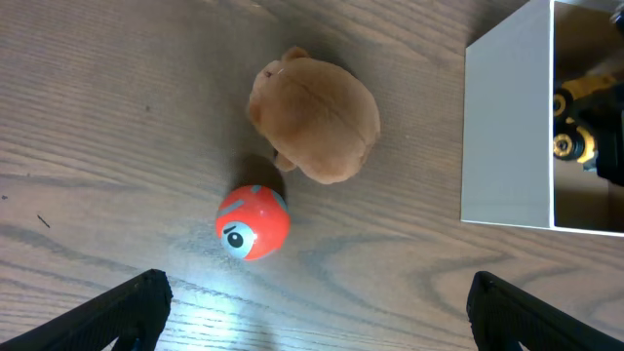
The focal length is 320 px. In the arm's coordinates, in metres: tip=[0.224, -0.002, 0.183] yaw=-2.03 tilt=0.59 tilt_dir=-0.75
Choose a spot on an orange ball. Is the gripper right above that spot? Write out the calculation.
Orange ball: pixel (252, 225)
Spot straight below the gripper: (275, 241)
Gap right in the image ≈ -0.018 m
Gap up in the image ≈ 0.011 m
Image right, in the arm's axes = (cos(yaw), sin(yaw)) = (cos(-2.03), sin(-2.03)) = (-0.443, -0.896)
Image up, in the arm's axes = (-sin(yaw), cos(yaw)) = (0.896, -0.443)
Move = gap right × image right + gap up × image up = -0.018 × (-0.443, -0.896) + 0.011 × (0.896, -0.443) = (0.018, 0.011) m
Target = tip + move = (0.224, -0.002) + (0.018, 0.011) = (0.242, 0.009) m
Distance to move = √(0.018² + 0.011²) = 0.021 m
Lined up (within 0.02 m)? 0.021 ≥ 0.02, so no
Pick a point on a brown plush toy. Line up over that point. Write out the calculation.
Brown plush toy: pixel (313, 106)
Spot straight below the gripper: (275, 241)
Gap right in the image ≈ 0.022 m
Gap up in the image ≈ 0.095 m
Image right, in the arm's axes = (cos(yaw), sin(yaw)) = (cos(-2.03), sin(-2.03)) = (-0.443, -0.896)
Image up, in the arm's axes = (-sin(yaw), cos(yaw)) = (0.896, -0.443)
Move = gap right × image right + gap up × image up = 0.022 × (-0.443, -0.896) + 0.095 × (0.896, -0.443) = (0.075, -0.062) m
Target = tip + move = (0.224, -0.002) + (0.075, -0.062) = (0.299, -0.064) m
Distance to move = √(0.075² + (-0.062)²) = 0.097 m
Lined up already (within 0.02 m)? 0.097 ≥ 0.02, so no
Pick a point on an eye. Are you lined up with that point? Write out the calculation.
Eye: pixel (237, 238)
Spot straight below the gripper: (275, 241)
Gap right in the image ≈ -0.028 m
Gap up in the image ≈ 0.002 m
Image right, in the arm's axes = (cos(yaw), sin(yaw)) = (cos(-2.03), sin(-2.03)) = (-0.443, -0.896)
Image up, in the arm's axes = (-sin(yaw), cos(yaw)) = (0.896, -0.443)
Move = gap right × image right + gap up × image up = -0.028 × (-0.443, -0.896) + 0.002 × (0.896, -0.443) = (0.014, 0.024) m
Target = tip + move = (0.224, -0.002) + (0.014, 0.024) = (0.238, 0.022) m
Distance to move = √(0.014² + 0.024²) = 0.028 m
Lined up (within 0.02 m)? 0.028 ≥ 0.02, so no
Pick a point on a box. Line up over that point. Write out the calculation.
Box: pixel (531, 190)
Spot straight below the gripper: (275, 241)
Gap right in the image ≈ 0.188 m
Gap up in the image ≈ 0.038 m
Image right, in the arm's axes = (cos(yaw), sin(yaw)) = (cos(-2.03), sin(-2.03)) = (-0.443, -0.896)
Image up, in the arm's axes = (-sin(yaw), cos(yaw)) = (0.896, -0.443)
Move = gap right × image right + gap up × image up = 0.188 × (-0.443, -0.896) + 0.038 × (0.896, -0.443) = (-0.049, -0.185) m
Target = tip + move = (0.224, -0.002) + (-0.049, -0.185) = (0.175, -0.187) m
Distance to move = √((-0.049)² + (-0.185)²) = 0.191 m
Lined up already (within 0.02 m)? 0.191 ≥ 0.02, so no
